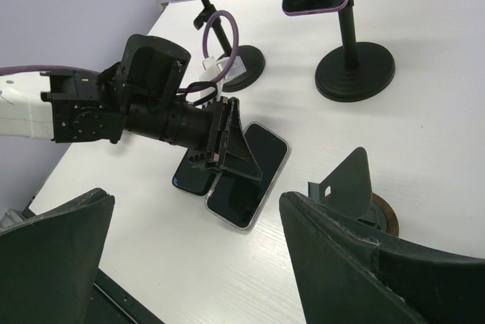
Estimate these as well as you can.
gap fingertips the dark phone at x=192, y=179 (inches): 13.7
